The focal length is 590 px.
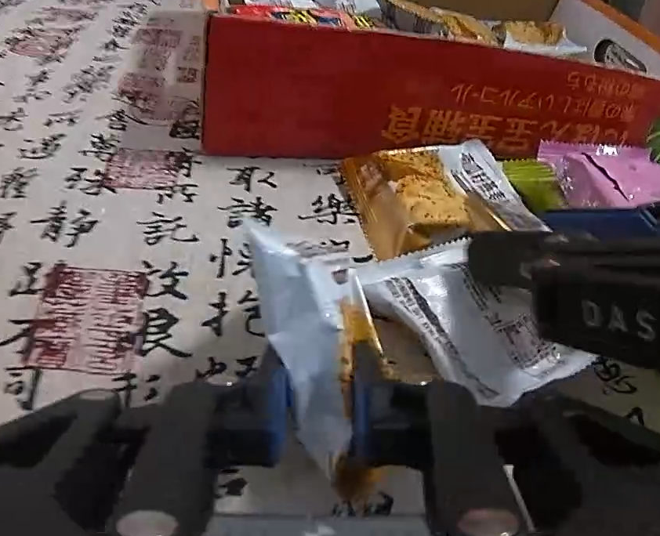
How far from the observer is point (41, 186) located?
0.756 feet

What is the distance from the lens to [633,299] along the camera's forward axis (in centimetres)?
10.1

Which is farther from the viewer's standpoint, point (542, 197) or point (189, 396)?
point (542, 197)

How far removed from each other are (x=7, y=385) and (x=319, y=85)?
0.586ft

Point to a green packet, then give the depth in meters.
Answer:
(531, 174), 0.260 meters

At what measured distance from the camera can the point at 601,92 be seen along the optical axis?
0.923 feet

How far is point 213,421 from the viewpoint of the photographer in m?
0.09

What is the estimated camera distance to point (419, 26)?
36.7 centimetres

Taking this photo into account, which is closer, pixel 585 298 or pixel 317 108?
pixel 585 298

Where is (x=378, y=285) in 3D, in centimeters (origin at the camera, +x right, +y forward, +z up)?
(1.7, 20.2, -0.6)

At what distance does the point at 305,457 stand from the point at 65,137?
0.643 ft

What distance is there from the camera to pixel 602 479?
0.222 feet

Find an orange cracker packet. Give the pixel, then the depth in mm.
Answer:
(413, 193), 244 mm

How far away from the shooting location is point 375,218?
0.24m

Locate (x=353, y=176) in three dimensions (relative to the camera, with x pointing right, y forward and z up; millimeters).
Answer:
(11, 263, 41)

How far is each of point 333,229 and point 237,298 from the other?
2.28 inches

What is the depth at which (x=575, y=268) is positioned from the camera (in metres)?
0.12

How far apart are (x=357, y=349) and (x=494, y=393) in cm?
5.9

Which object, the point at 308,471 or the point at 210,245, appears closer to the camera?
the point at 308,471
